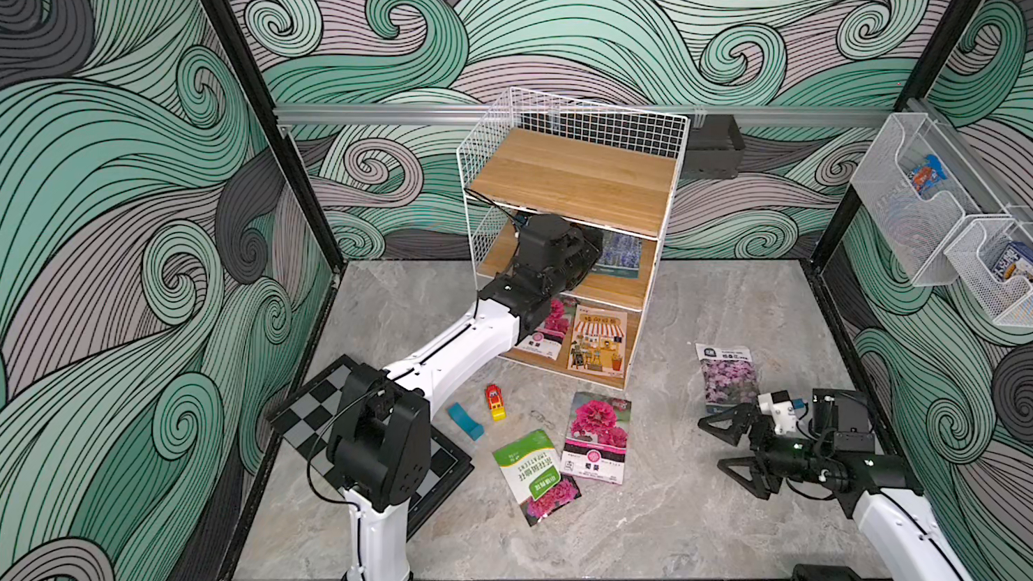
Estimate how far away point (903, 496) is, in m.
0.54
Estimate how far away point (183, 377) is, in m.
0.77
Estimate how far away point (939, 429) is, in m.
0.89
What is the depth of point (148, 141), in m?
0.70
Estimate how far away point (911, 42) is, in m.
0.88
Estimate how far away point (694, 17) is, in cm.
85.2
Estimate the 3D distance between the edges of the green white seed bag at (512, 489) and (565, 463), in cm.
10.3
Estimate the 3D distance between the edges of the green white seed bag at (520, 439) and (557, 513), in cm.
14.8
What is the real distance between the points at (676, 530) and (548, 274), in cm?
49.4
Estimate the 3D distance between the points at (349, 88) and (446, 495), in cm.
76.9
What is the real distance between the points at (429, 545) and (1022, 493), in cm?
89.9
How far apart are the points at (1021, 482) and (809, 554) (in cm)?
31.6
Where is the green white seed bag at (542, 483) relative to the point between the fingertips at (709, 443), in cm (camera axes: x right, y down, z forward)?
-26.5, 9.4, 8.6
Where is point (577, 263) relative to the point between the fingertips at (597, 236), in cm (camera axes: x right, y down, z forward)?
-3.8, 5.4, -10.1
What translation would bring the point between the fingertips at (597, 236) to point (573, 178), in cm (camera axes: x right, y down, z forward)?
-4.3, -8.0, -8.0
